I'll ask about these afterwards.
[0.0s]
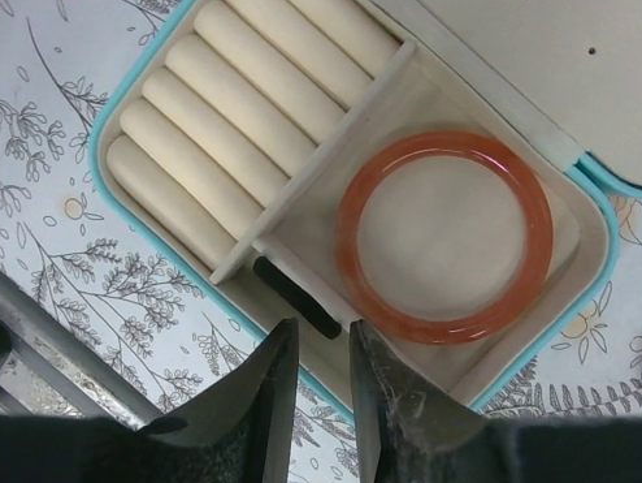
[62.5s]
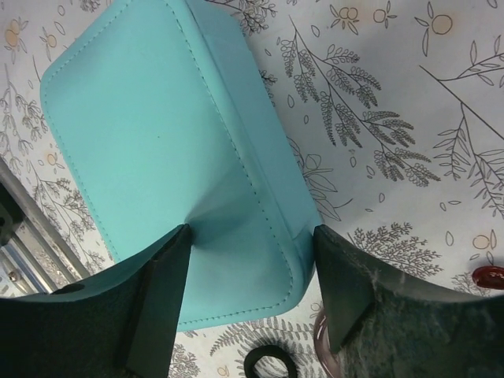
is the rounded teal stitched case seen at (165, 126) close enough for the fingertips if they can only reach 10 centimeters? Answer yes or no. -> yes
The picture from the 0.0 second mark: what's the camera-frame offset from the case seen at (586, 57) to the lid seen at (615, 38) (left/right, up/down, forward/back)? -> right 0.7 centimeters, then up 0.5 centimeters, then back 0.2 centimeters
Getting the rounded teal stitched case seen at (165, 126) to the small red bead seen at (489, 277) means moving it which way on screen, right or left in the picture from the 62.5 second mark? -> right
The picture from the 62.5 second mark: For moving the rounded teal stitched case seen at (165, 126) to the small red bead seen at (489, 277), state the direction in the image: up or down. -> down
